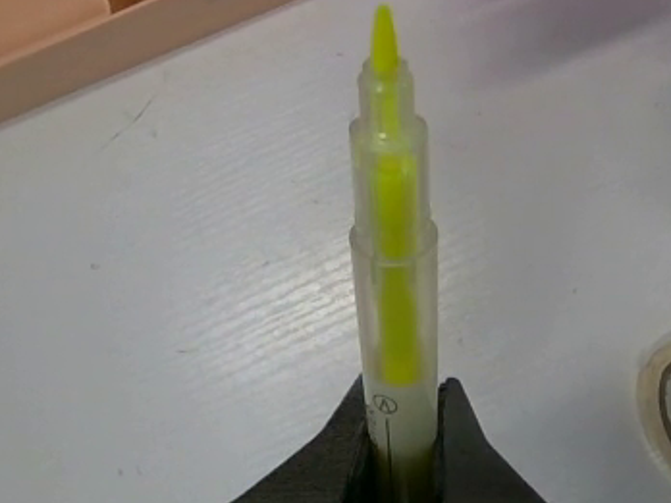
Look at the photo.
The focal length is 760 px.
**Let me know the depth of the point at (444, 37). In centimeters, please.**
34.3 centimetres

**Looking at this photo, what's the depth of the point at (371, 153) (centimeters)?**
8.3 centimetres

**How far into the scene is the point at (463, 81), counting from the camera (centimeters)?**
33.9 centimetres

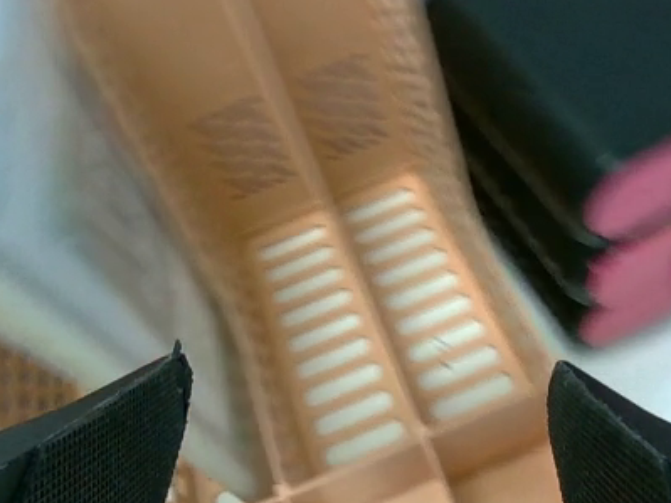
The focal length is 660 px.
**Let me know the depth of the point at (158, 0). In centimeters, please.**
40.0 centimetres

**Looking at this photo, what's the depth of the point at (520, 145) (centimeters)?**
34.3 centimetres

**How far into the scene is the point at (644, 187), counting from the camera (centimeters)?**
30.8 centimetres

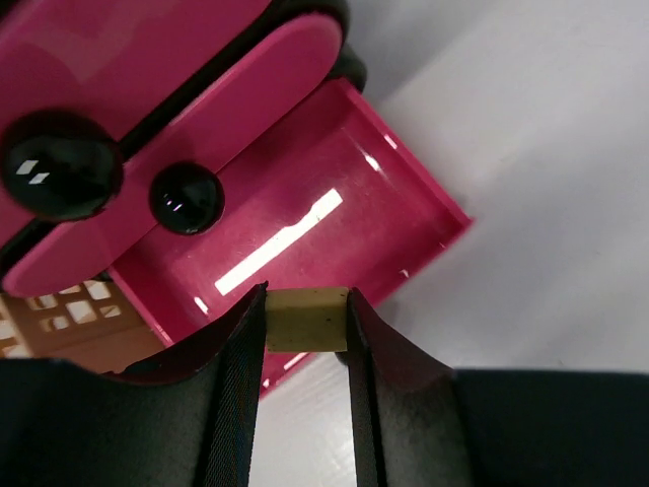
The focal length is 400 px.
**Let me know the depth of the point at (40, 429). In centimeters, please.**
3.6 centimetres

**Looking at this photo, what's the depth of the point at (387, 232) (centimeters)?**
23.6 centimetres

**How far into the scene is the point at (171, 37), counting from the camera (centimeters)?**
10.7 centimetres

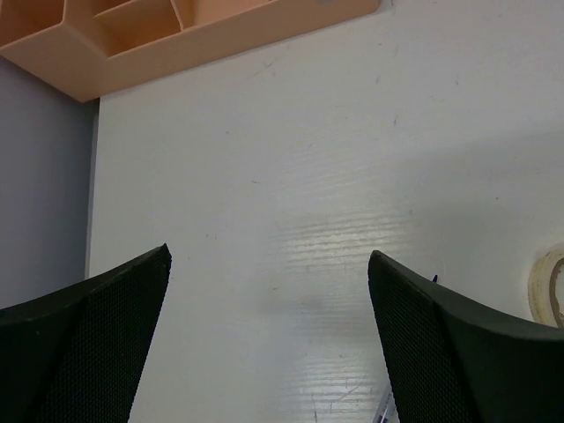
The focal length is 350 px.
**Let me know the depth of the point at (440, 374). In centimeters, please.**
8.0 centimetres

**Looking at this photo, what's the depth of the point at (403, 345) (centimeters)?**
10.4 centimetres

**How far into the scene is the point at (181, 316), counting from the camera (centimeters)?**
28.3 centimetres

